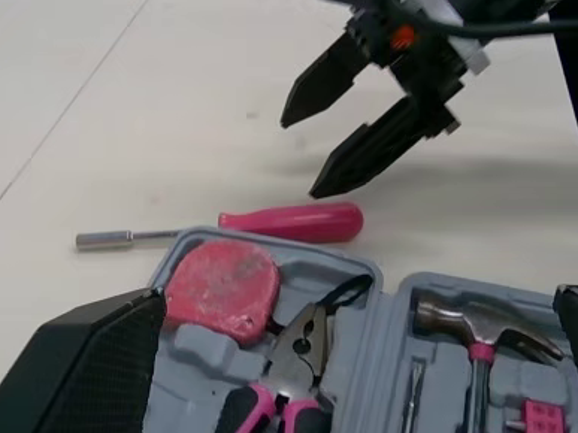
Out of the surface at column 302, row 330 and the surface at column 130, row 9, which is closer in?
The surface at column 302, row 330
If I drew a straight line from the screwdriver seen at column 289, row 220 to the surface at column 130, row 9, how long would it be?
36.2 cm
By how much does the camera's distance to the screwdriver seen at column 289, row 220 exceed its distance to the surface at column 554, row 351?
7.1 cm
